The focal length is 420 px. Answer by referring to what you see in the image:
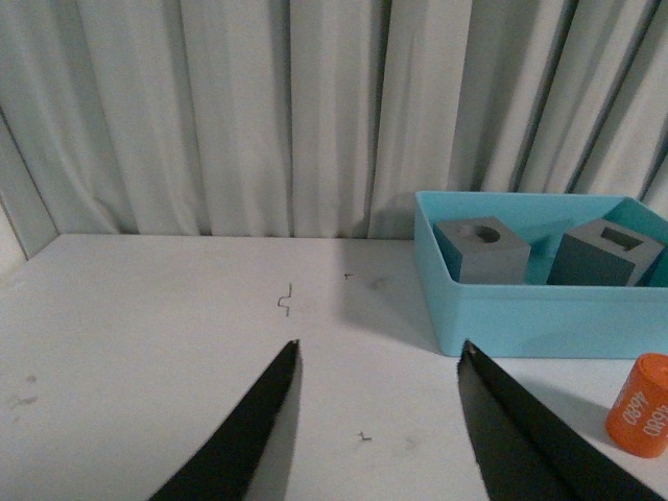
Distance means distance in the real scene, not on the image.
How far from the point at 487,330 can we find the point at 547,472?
0.389 m

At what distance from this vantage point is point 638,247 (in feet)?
1.665

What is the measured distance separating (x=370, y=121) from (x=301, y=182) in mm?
133

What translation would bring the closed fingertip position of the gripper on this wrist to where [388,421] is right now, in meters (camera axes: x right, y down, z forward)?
(0.043, 0.133, 0.287)

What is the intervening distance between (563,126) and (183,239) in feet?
1.925

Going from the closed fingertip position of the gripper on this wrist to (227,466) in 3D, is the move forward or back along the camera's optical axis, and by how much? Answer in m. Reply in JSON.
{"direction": "back", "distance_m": 0.039}

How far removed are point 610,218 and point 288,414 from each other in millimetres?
682

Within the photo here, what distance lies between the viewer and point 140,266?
0.607m

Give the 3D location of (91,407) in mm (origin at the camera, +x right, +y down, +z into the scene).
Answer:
(-235, 147, 401)

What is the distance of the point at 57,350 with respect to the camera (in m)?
0.466

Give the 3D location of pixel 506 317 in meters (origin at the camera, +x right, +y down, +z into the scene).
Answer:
(0.175, 0.062, 0.419)

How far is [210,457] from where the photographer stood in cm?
6.4

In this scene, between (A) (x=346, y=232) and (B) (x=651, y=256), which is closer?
(B) (x=651, y=256)

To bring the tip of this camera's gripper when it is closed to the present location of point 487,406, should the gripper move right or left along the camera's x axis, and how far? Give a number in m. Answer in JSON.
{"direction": "right", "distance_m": 0.022}

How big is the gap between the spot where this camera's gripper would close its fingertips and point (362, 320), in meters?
0.415

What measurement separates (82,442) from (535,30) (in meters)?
0.654

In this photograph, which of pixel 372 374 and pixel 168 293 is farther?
pixel 168 293

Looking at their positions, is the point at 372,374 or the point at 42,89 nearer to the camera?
the point at 372,374

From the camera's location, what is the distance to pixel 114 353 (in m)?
0.464

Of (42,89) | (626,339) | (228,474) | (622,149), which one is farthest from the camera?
(622,149)

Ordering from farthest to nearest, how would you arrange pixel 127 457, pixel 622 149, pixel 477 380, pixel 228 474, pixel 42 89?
pixel 622 149, pixel 42 89, pixel 127 457, pixel 477 380, pixel 228 474

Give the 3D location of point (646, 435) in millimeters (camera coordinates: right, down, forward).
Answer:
(260, 149, 343)

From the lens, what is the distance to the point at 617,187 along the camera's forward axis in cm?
61.9

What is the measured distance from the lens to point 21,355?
459mm

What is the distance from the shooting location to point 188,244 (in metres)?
0.662

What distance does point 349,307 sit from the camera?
53.3cm

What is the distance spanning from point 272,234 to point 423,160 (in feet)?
0.873
